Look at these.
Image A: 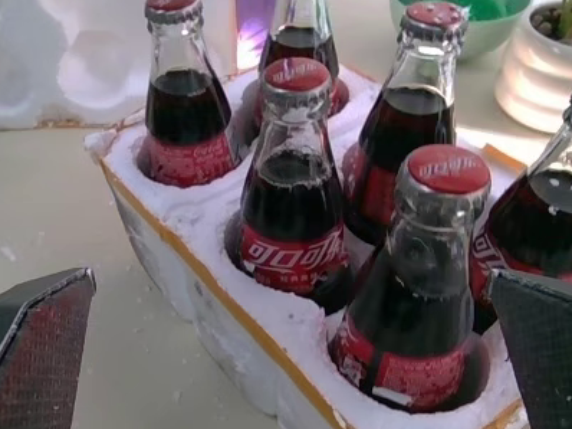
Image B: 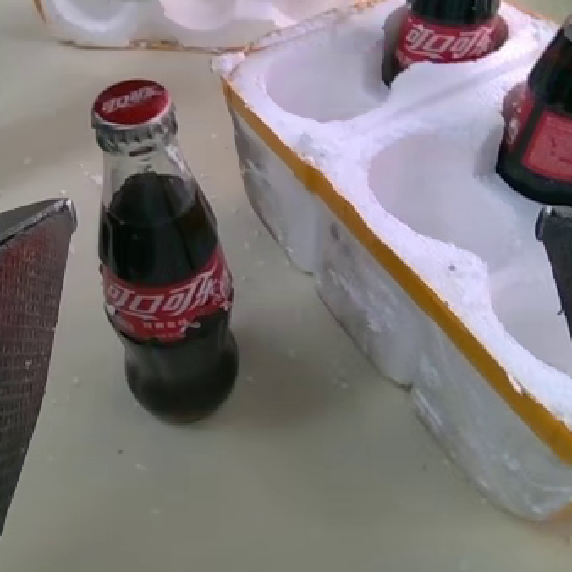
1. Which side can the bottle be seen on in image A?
Right
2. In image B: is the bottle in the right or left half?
Left
